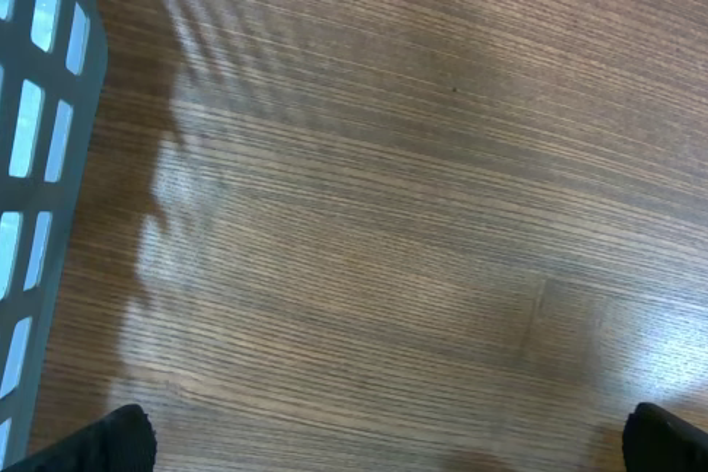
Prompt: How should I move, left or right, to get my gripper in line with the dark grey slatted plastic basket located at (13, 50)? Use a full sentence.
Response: To center on the dark grey slatted plastic basket located at (13, 50), the arm must translate left.

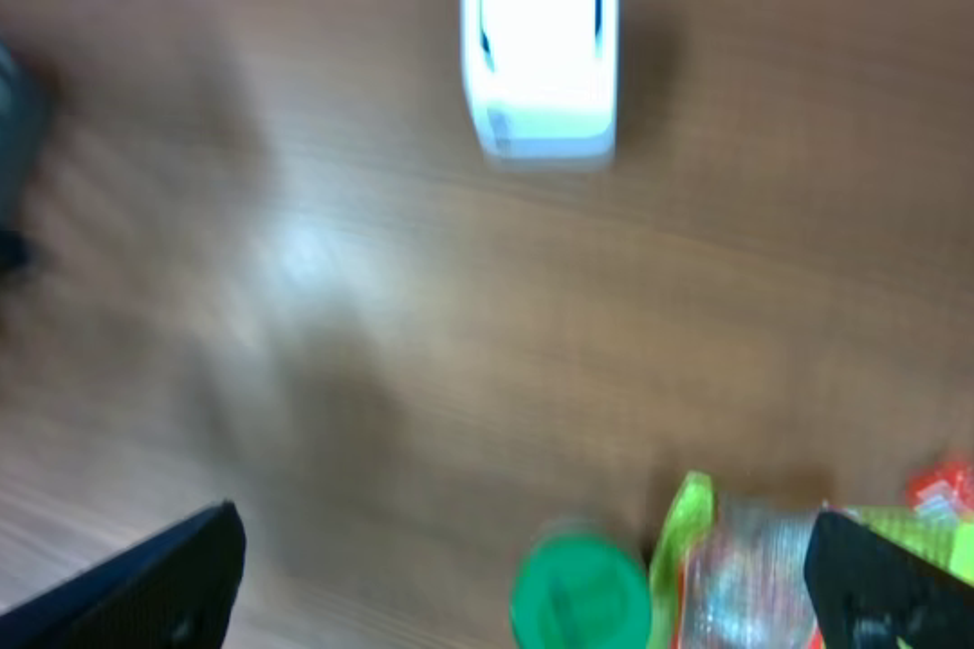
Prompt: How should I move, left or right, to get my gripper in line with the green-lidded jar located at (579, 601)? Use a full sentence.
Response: To center on the green-lidded jar located at (579, 601), the arm must translate right.

